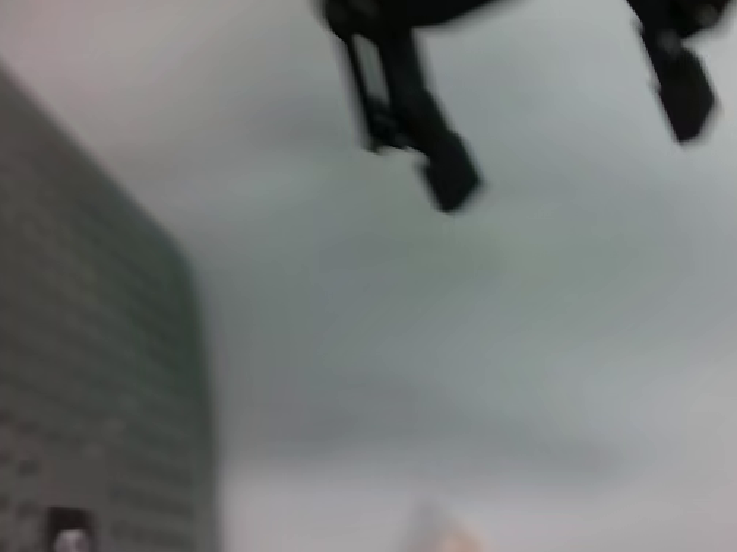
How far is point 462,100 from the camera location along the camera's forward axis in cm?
35.8

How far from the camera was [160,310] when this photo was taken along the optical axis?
0.316 metres

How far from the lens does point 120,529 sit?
0.247m

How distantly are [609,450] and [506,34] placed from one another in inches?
6.89

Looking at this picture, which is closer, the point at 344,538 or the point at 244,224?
the point at 344,538

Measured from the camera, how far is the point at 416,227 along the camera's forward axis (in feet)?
1.120

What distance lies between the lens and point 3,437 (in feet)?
0.682

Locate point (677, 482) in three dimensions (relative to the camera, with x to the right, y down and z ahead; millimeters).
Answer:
(98, 65, 282)

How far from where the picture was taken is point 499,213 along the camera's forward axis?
1.094 feet

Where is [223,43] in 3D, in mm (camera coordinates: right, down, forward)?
(-66, -106, 405)

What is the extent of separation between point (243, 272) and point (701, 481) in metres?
0.183

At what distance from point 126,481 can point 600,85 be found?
0.733 ft

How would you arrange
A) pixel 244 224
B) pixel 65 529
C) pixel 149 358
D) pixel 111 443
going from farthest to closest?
pixel 244 224
pixel 149 358
pixel 111 443
pixel 65 529

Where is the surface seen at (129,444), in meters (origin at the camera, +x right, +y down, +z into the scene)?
(-0.070, 0.049, 0.265)

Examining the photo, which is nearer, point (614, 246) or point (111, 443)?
point (111, 443)

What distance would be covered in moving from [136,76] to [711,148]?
0.825ft

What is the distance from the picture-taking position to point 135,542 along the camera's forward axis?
253mm

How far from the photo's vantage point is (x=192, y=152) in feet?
1.264

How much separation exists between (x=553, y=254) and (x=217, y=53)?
184 mm

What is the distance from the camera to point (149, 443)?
277mm

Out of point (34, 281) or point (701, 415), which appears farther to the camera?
point (701, 415)

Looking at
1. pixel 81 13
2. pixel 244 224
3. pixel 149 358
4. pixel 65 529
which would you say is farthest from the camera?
pixel 81 13

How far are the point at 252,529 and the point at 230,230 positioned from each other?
11.9 centimetres
